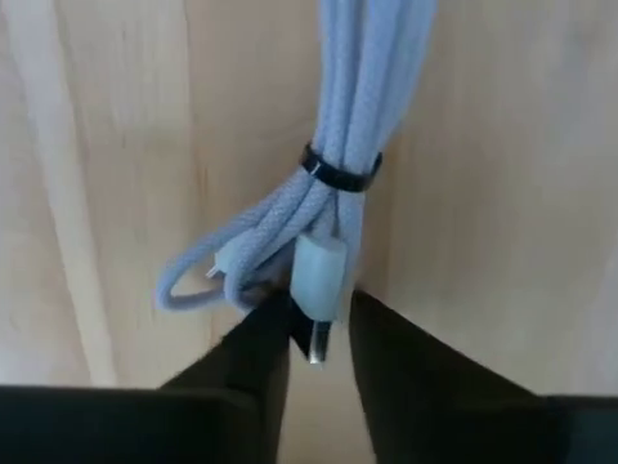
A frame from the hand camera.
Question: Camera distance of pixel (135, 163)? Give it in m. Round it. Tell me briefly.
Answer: About 0.10m.

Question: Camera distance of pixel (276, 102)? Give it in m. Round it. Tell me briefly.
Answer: About 0.08m.

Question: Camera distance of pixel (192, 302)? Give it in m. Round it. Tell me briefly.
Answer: About 0.10m.

